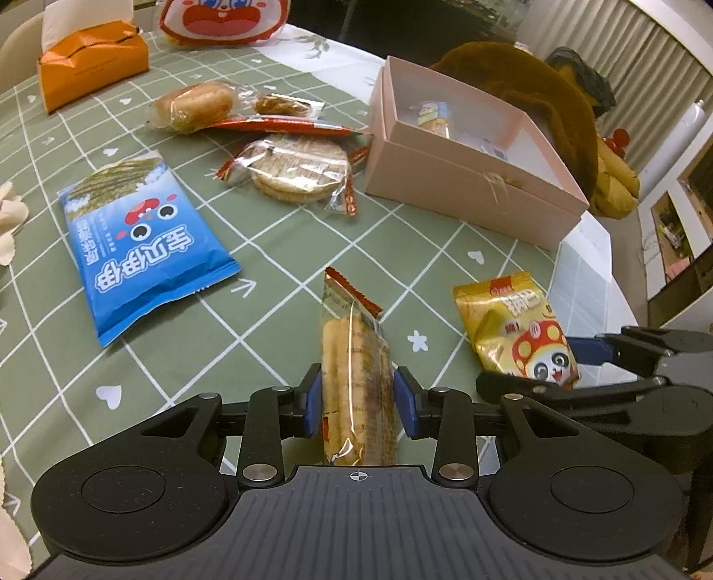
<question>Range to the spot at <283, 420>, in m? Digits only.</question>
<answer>0.093</answer>
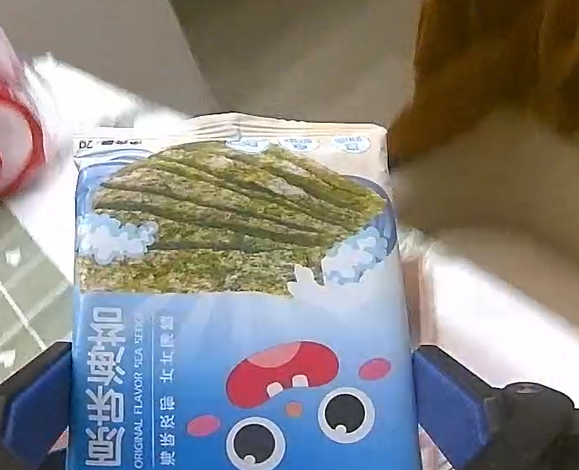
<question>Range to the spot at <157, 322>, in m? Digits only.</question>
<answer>0.132</answer>
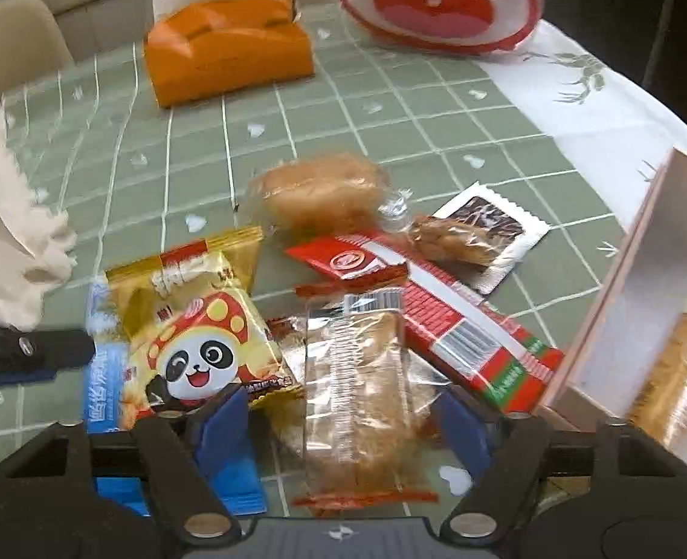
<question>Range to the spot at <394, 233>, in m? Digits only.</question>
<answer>0.251</answer>
